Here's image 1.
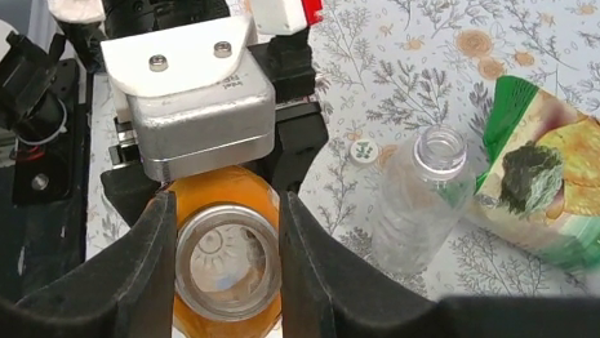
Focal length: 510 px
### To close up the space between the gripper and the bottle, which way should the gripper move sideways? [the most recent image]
right

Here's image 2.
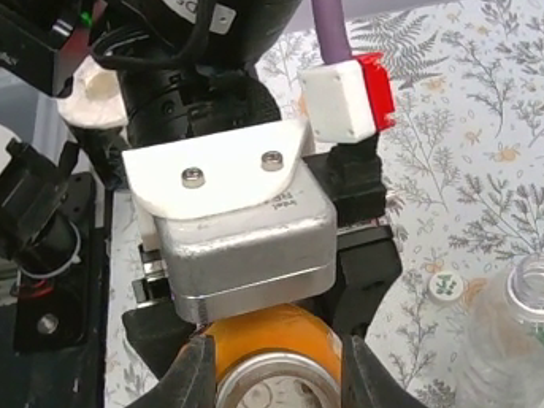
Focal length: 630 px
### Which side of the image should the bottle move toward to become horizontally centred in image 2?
left

